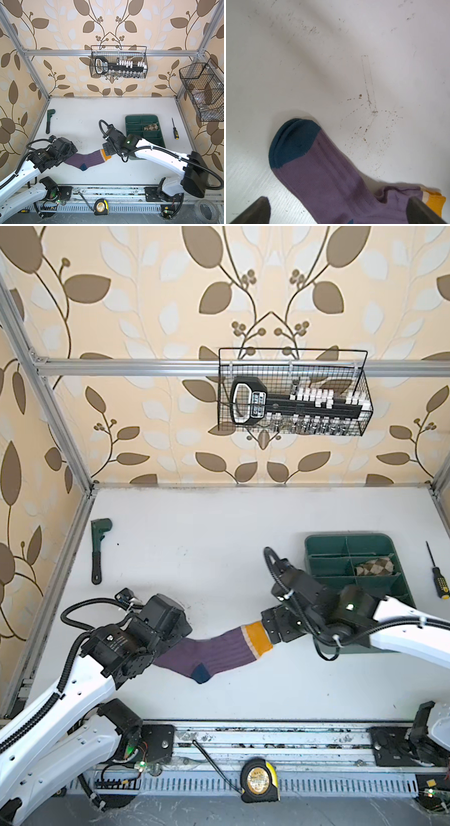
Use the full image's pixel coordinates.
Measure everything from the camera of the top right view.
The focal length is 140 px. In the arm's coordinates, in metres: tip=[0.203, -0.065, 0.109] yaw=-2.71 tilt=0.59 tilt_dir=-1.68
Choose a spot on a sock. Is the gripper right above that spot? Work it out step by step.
Sock: pixel (325, 177)
Going straight down, the gripper lands at: (314, 169)
Gap right in the picture: about 0.015 m
Gap up in the picture: about -0.012 m
Picture right, in the arm's axes = (cos(yaw), sin(yaw)) = (cos(-2.71), sin(-2.71)) = (-0.908, -0.418)
Picture up, in the arm's axes = (-sin(yaw), cos(yaw)) = (0.418, -0.908)
Move = gap right * picture right + gap up * picture up = 0.015 * (-0.908, -0.418) + (-0.012) * (0.418, -0.908) = (-0.019, 0.005) m
Target = tip + move = (0.203, -0.065) + (-0.019, 0.005) = (0.184, -0.060) m
Length of the move = sqrt((-0.019)^2 + 0.005^2) = 0.01965 m
Lined up (within 0.02 m)? 0.01965 < 0.02, so yes
